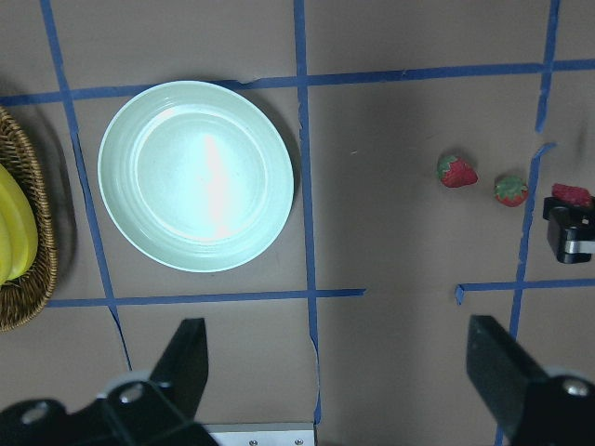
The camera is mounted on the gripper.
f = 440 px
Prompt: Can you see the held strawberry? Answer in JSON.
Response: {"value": true}

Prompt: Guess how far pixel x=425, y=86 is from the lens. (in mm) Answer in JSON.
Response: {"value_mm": 427}

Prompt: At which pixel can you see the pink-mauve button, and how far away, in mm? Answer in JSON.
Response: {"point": null, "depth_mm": null}

